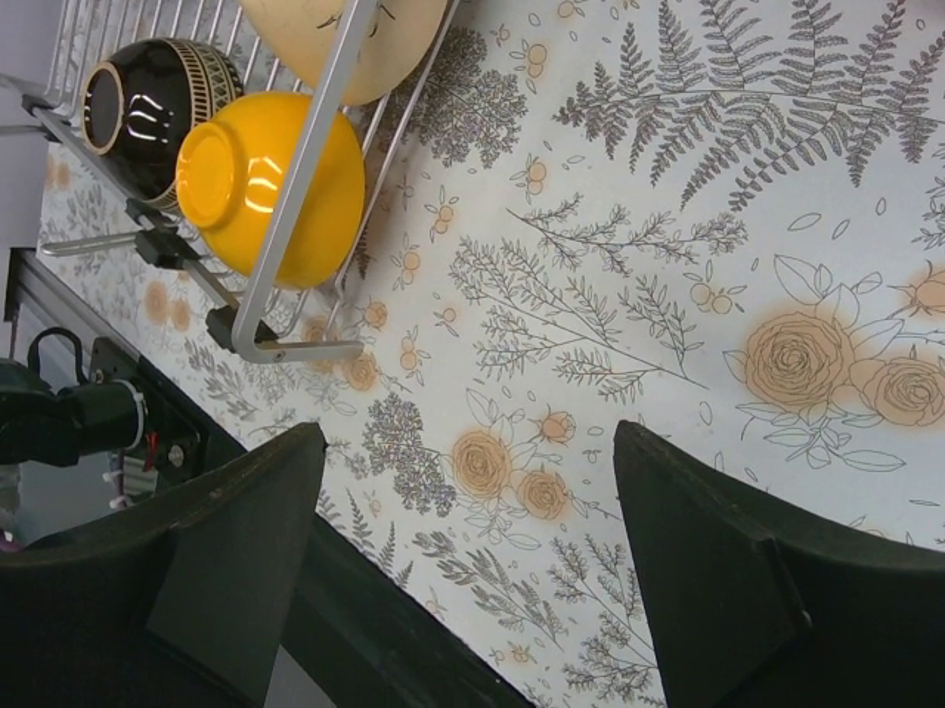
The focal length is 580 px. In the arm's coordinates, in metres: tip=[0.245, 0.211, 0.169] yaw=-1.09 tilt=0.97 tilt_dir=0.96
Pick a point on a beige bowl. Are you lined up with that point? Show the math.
Beige bowl: at (300, 28)
Spot straight below the gripper: (651, 389)
Gap right in the image ~ -0.127 m
Gap up in the image ~ 0.162 m
Image right, in the arm's axes = (cos(yaw), sin(yaw)) = (cos(-1.09), sin(-1.09)) = (0.462, -0.887)
Image up, in the arm's axes = (-sin(yaw), cos(yaw)) = (0.887, 0.462)
Move = gap right * image right + gap up * image up = -0.127 * (0.462, -0.887) + 0.162 * (0.887, 0.462) = (0.085, 0.187) m
Goal = tip + move = (0.245, 0.211) + (0.085, 0.187) = (0.330, 0.398) m
Distance to move = sqrt(0.085**2 + 0.187**2) = 0.205 m
Lined up (within 0.02 m)? 0.205 >= 0.02, so no
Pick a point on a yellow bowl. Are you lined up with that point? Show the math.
Yellow bowl: at (234, 158)
Spot straight below the gripper: (651, 389)
Gap right in the image ~ -0.169 m
Gap up in the image ~ 0.109 m
Image right, in the arm's axes = (cos(yaw), sin(yaw)) = (cos(-1.09), sin(-1.09)) = (0.462, -0.887)
Image up, in the arm's axes = (-sin(yaw), cos(yaw)) = (0.887, 0.462)
Move = gap right * image right + gap up * image up = -0.169 * (0.462, -0.887) + 0.109 * (0.887, 0.462) = (0.019, 0.200) m
Goal = tip + move = (0.245, 0.211) + (0.019, 0.200) = (0.264, 0.411) m
Distance to move = sqrt(0.019**2 + 0.200**2) = 0.201 m
Lined up (within 0.02 m)? 0.201 >= 0.02, so no
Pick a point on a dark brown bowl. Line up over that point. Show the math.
Dark brown bowl: at (158, 87)
Spot straight below the gripper: (651, 389)
Gap right in the image ~ -0.256 m
Gap up in the image ~ 0.167 m
Image right, in the arm's axes = (cos(yaw), sin(yaw)) = (cos(-1.09), sin(-1.09)) = (0.462, -0.887)
Image up, in the arm's axes = (-sin(yaw), cos(yaw)) = (0.887, 0.462)
Move = gap right * image right + gap up * image up = -0.256 * (0.462, -0.887) + 0.167 * (0.887, 0.462) = (0.030, 0.304) m
Goal = tip + move = (0.245, 0.211) + (0.030, 0.304) = (0.275, 0.515) m
Distance to move = sqrt(0.030**2 + 0.304**2) = 0.305 m
Lined up before the move (within 0.02 m)? 0.305 >= 0.02, so no
